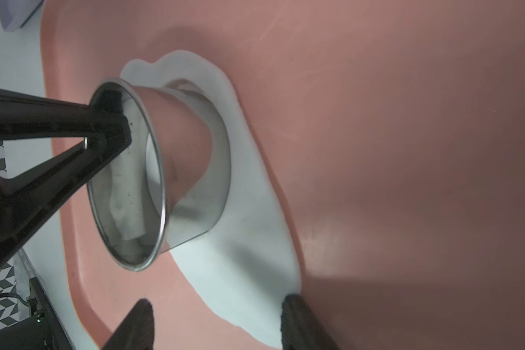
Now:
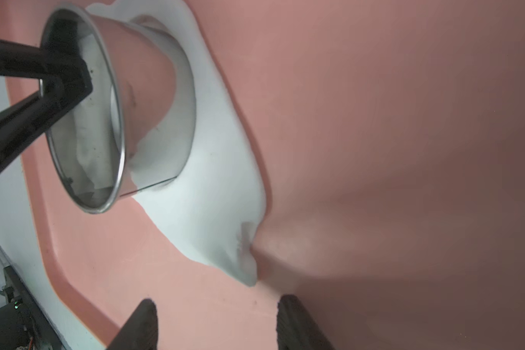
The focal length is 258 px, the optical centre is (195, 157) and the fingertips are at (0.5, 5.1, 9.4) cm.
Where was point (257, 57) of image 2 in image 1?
[295, 135]
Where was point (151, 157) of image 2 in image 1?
[185, 218]
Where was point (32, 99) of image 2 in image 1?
[77, 151]
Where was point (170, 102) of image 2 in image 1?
[206, 166]
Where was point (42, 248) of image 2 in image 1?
[68, 271]
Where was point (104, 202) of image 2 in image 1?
[140, 261]
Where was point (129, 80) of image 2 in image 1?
[172, 155]
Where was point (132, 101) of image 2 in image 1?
[173, 175]
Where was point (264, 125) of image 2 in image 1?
[300, 201]
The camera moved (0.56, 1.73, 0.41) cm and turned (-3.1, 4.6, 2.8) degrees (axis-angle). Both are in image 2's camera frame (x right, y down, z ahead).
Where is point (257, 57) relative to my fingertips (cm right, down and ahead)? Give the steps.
In image 1: (295, 135)
Lens distortion: small
Without the rotation = (295, 135) rotated by (3.1, -4.6, -2.8) degrees = (271, 117)
Disparity in y = 117 − 57 = 60 px
Pixels from centre = 117 − 157 = -40 px
Depth = (focal length × move down − pixels from centre × move ahead) / disparity = (258 × 1.73 − (-40) × 0.41) / 60 = (446.34 − (-16.4)) / 60 = 462.74 / 60 = 7.7 cm
Right of the camera ≈ 1.9 cm
Down from the camera ≈ -2.8 cm
Offset = (right, down, depth) − fingertips = (1.9, -2.8, 7.7) − (0.5, 5.1, 9.4) = (1.4, -7.9, -1.7) cm
Would closing now pinch that exact spot? no
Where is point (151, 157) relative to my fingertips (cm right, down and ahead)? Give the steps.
In image 1: (185, 218)
Lens distortion: small, but non-square pixels can throw off triangulation
Depth ≈ 9.1 cm
Right of the camera = (x − centre x) × depth / focal length = (151 − 195) × 9.1 / 258 = -1.6 cm
Down from the camera = (y − centre y) × depth / focal length = (157 − 157) × 9.1 / 258 = 0.0 cm
Offset = (right, down, depth) − fingertips = (-1.6, 0.0, 9.1) − (0.5, 5.1, 9.4) = (-2.1, -5.1, -0.3) cm
Would closing now pinch that exact spot? no
